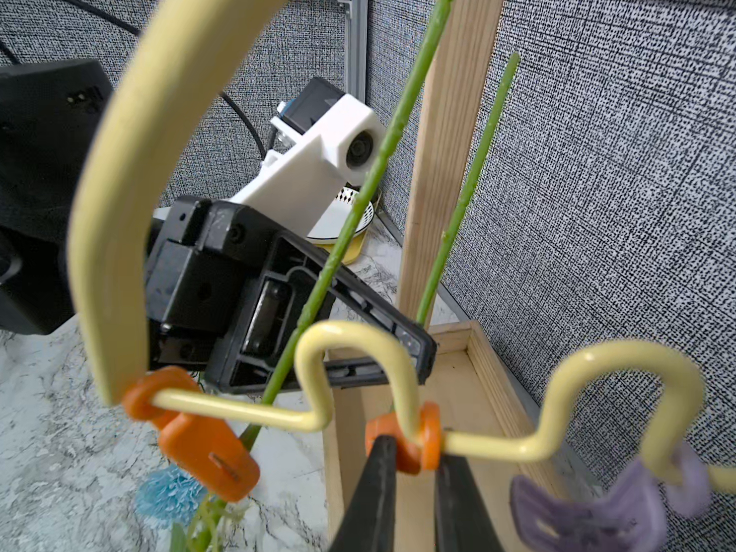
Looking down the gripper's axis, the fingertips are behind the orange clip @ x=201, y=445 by 14 mm.
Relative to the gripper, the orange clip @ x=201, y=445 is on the left.
